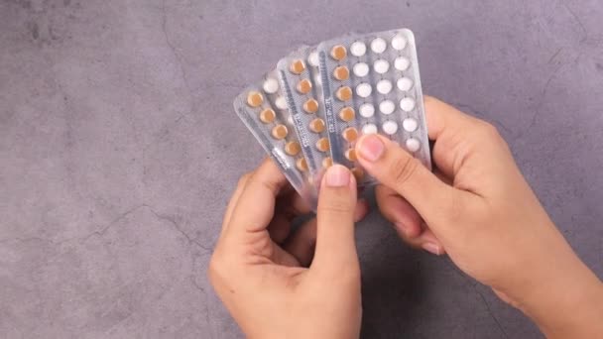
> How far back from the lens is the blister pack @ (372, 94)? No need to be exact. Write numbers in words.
forty-eight centimetres
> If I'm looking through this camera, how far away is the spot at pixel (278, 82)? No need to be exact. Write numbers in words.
forty-nine centimetres
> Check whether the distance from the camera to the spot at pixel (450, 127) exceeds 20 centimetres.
yes
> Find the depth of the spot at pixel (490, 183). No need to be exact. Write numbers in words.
forty-five centimetres
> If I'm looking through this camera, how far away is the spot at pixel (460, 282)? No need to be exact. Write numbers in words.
fifty-four centimetres
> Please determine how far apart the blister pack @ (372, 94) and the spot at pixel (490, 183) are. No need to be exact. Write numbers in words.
nine centimetres
